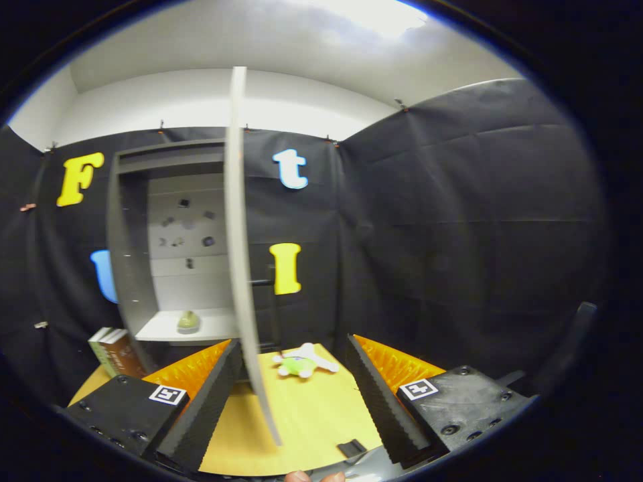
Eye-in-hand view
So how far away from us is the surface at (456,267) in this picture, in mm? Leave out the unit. 702
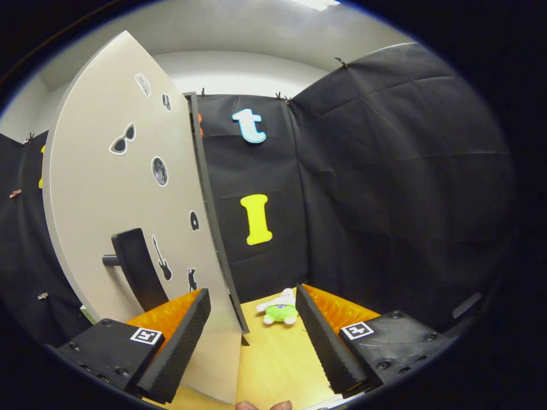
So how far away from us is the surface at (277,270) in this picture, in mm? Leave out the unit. 1160
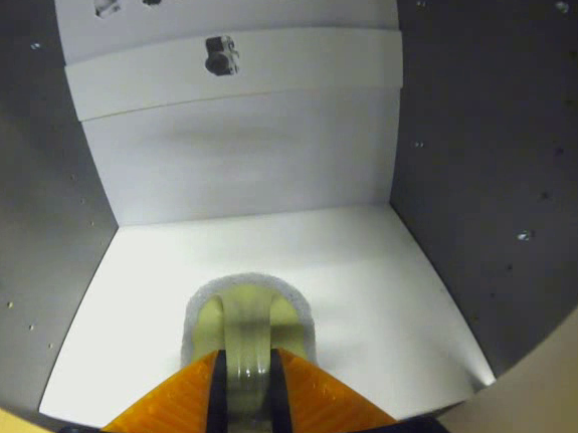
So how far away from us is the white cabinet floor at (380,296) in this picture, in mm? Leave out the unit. 265
